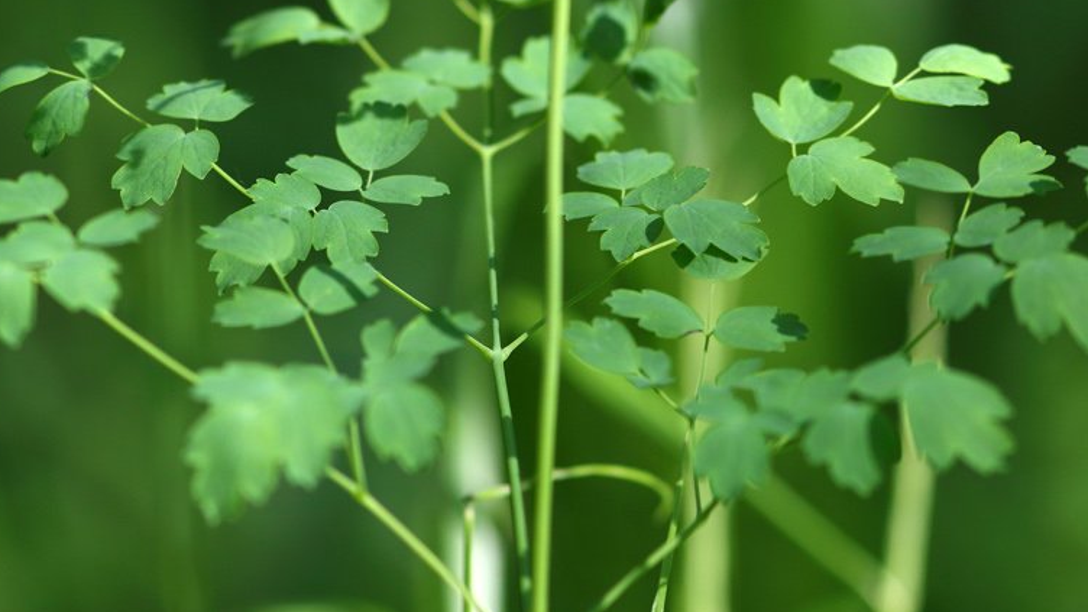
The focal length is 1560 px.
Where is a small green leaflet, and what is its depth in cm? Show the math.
Location: (264, 433)
Opposite edges: (191, 482), (342, 378)
Size in the image = sqrt((342 - 191)**2 + (482 - 378)**2) = 183 px
Physical size ~ 2.0 cm
Depth = focal length * physical size / size in the image = 1560 * 2.0 / 183 = 17.0 cm
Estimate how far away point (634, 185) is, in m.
0.219
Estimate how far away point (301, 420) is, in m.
0.172
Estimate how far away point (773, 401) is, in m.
0.185
